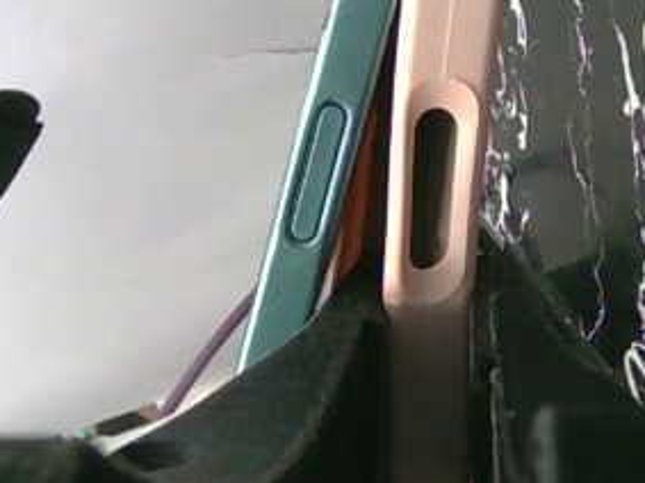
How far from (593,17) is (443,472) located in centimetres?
24.1

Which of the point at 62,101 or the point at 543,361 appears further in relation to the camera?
the point at 62,101

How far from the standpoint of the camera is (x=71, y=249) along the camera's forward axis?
743 millimetres

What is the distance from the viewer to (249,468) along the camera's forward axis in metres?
0.073

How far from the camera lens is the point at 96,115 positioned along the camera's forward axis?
69.4cm

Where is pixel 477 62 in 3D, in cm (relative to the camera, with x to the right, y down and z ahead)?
(1.8, -2.1, 11.2)

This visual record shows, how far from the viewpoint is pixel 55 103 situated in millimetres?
682

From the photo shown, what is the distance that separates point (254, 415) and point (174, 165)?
65.5 cm

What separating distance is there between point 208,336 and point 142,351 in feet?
0.167

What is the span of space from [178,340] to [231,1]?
27.9cm

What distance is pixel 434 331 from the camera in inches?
4.73

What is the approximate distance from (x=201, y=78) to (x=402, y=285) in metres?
0.601

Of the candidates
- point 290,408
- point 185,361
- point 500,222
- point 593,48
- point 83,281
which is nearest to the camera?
point 290,408

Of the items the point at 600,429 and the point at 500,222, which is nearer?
the point at 600,429

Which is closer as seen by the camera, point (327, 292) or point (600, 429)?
point (600, 429)

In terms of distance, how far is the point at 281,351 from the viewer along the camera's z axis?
0.341ft

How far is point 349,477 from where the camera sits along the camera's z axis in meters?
0.091

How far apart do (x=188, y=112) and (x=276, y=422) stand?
0.642 m

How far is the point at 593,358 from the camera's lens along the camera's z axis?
3.81 inches

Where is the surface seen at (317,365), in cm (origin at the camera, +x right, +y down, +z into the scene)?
(0.0, 1.2, 9.9)

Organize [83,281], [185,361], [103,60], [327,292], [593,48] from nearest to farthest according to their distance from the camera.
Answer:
1. [327,292]
2. [593,48]
3. [103,60]
4. [83,281]
5. [185,361]

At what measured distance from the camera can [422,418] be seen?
0.404 feet

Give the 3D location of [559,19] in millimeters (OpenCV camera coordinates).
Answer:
(88, -82, 354)
